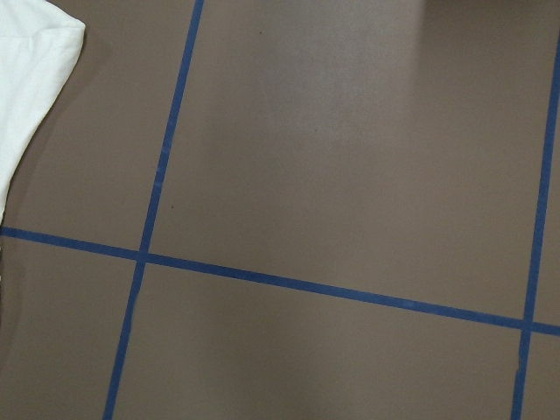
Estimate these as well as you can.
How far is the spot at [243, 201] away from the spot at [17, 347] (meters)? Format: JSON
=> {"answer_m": 0.279}
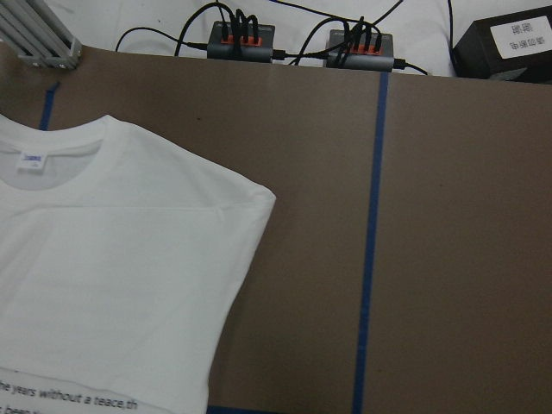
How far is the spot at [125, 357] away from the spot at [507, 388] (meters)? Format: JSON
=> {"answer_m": 0.404}
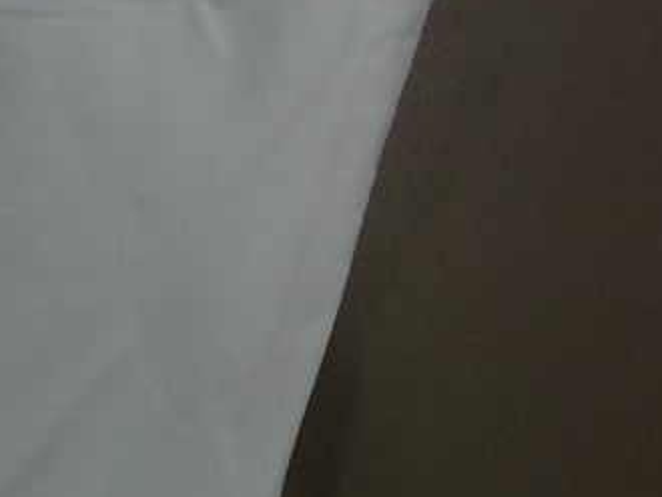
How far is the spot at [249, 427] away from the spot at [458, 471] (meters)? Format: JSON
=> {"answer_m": 0.053}
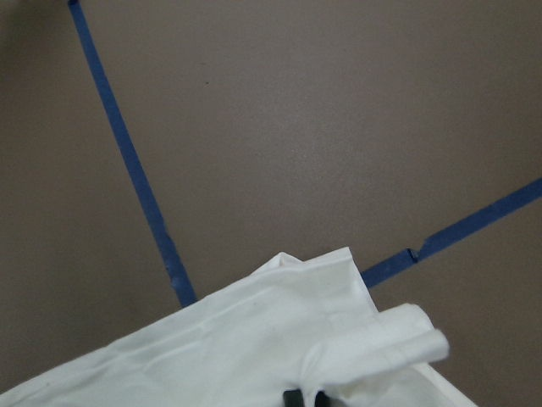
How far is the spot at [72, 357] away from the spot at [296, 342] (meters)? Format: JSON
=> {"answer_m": 0.127}
